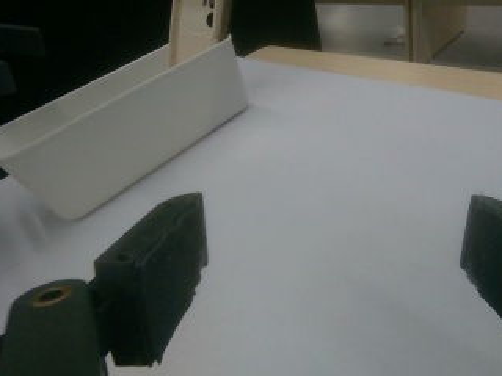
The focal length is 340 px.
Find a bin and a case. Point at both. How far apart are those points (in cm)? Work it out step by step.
Bin: at (127, 133), depth ≈ 36.0 cm
Case: at (198, 24), depth ≈ 42.9 cm
Offset across the image ≈ 15.9 cm
Depth offset = 42.9 − 36.0 = 6.9 cm
Straight-line distance = √(offset across the image² + depth offset²) = √(15.9² + 6.9²) = 17.3 cm
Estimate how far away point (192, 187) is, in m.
0.36
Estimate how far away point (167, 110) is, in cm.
38.0
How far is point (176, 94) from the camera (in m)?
0.38
